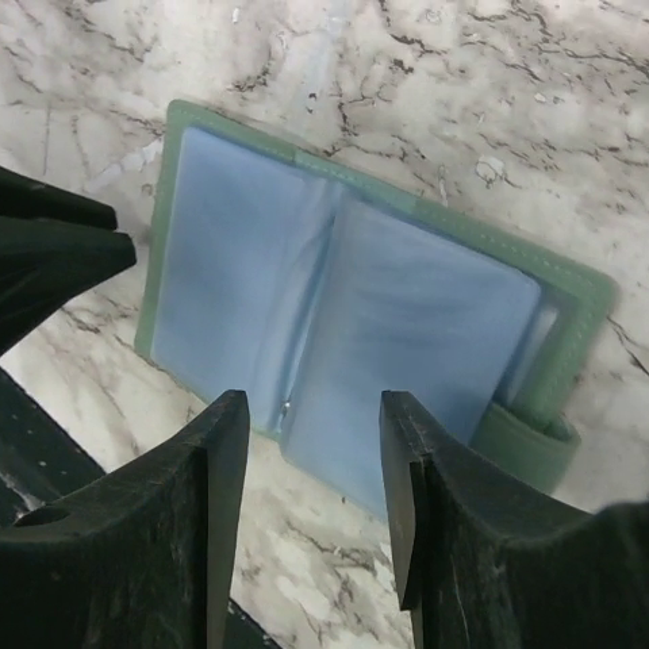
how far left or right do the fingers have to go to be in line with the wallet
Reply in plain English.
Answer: That's 0.2 inches to the right.
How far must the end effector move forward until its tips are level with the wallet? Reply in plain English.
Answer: Close to 1.7 inches.
